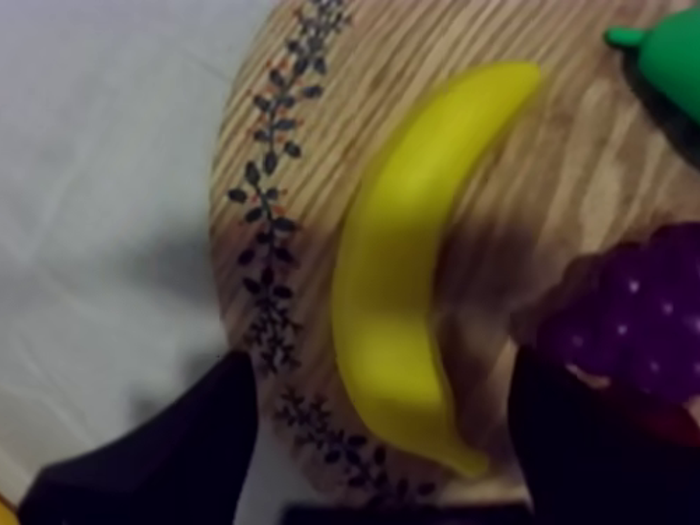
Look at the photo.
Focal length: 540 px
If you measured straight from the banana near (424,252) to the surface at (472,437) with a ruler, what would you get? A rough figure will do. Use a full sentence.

The estimated distance from the surface at (472,437) to the banana near (424,252) is 0.08 m.

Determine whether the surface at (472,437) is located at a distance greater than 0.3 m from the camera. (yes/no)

No

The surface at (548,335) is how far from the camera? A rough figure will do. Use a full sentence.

The estimated depth of the surface at (548,335) from the camera is 0.18 m.

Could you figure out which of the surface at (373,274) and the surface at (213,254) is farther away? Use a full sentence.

Of the surface at (373,274) and the surface at (213,254), the camera is farther from the surface at (213,254).

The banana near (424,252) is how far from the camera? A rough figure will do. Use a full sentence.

Seen from the camera, the banana near (424,252) lies at a depth of 0.18 m.

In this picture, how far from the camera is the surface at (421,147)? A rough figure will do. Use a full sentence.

The image puts the surface at (421,147) at a depth of 0.17 m.

